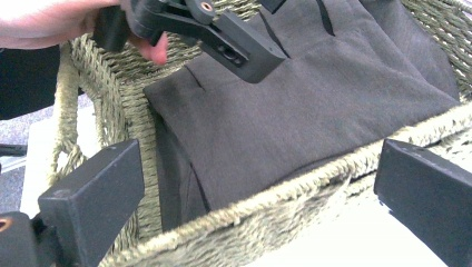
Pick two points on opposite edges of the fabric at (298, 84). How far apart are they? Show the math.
Physical size ≈ 29.7 cm
Edges: (158, 146), (422, 31)
Size in pixels = √((422 − 158)² + (146 − 31)²) = 288 px
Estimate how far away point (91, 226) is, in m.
0.062
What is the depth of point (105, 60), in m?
0.285
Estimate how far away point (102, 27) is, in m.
0.152
